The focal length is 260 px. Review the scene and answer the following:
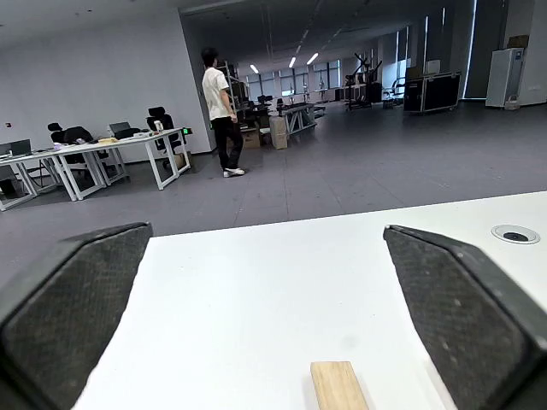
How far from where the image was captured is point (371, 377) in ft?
0.808

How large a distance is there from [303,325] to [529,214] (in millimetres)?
444

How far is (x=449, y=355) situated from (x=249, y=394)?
9.56 inches

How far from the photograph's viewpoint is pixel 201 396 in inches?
10.17

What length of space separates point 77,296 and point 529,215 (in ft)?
2.013

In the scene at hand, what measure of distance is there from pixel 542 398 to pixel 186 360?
32.0 centimetres

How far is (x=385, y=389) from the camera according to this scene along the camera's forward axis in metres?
0.236

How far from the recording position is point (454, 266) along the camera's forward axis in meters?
0.063

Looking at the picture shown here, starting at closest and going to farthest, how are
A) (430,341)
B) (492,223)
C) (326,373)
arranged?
(430,341) → (326,373) → (492,223)

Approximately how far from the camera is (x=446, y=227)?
445mm

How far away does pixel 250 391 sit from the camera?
25.4cm

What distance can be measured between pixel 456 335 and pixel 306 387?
0.749 ft

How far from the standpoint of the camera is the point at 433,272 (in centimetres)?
7.1

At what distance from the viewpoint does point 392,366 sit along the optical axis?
252 millimetres

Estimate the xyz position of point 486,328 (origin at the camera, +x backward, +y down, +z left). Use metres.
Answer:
(-0.052, 0.022, -0.043)

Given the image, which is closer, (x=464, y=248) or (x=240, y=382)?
(x=464, y=248)

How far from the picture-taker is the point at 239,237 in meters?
0.531

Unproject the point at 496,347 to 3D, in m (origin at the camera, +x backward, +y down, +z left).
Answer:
(-0.049, 0.025, -0.043)

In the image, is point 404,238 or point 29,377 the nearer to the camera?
point 29,377

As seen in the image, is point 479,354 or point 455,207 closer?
point 479,354

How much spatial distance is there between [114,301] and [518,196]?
67.6cm

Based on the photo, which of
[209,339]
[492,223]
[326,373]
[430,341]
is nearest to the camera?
[430,341]

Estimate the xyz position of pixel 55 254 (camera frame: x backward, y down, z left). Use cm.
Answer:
(-6.3, 0.9, 5.3)
